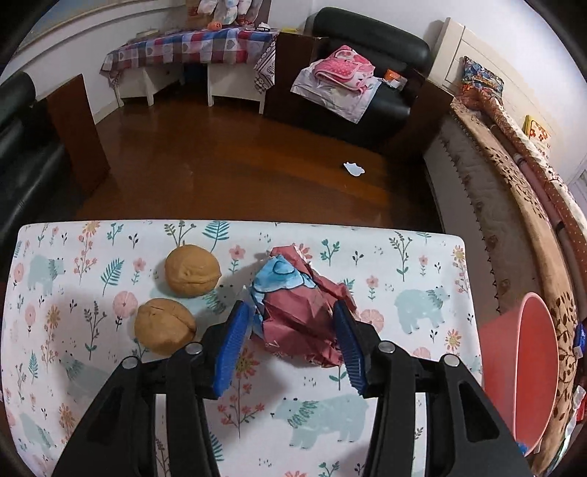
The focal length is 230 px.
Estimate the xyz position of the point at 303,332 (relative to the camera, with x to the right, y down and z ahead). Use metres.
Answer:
(0.007, 0.044, 0.114)

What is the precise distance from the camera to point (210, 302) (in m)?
0.14

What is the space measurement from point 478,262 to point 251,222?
2.451ft

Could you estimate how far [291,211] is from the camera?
0.85 meters

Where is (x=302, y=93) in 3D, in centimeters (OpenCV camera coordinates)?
(5.5, -75.6, 91.3)

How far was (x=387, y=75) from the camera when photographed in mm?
958

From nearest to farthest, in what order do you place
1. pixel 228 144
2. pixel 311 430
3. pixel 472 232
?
pixel 311 430 → pixel 472 232 → pixel 228 144

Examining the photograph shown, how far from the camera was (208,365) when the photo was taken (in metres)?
0.07

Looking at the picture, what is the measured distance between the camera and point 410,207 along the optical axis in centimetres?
97.8

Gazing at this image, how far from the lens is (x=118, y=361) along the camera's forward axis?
10.7 cm

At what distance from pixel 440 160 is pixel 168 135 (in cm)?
143.4

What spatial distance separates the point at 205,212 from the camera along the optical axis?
0.79 metres

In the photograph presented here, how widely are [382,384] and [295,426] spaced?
8.8cm

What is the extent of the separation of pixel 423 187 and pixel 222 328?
1300mm

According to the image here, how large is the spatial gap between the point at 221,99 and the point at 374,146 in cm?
105.4

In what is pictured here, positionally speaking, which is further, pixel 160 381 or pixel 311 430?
pixel 311 430

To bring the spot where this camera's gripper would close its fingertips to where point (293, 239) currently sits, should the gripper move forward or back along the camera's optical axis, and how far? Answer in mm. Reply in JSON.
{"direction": "forward", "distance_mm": 38}

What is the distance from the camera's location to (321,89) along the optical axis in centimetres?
87.2

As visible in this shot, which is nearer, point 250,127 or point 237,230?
point 237,230

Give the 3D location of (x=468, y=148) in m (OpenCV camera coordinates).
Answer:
(0.740, -0.420, 0.661)

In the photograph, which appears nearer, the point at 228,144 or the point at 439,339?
the point at 439,339

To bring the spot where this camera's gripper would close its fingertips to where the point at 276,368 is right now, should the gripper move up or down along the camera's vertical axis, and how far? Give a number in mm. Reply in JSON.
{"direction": "down", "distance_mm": 41}

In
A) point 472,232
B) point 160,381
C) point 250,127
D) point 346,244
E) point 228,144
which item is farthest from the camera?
point 250,127

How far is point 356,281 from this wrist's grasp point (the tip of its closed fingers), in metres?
0.06

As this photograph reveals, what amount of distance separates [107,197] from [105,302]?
3.173 ft

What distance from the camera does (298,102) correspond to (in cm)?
100.7

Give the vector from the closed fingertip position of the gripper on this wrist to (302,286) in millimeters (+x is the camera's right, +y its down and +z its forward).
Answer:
(6, -15, -10)
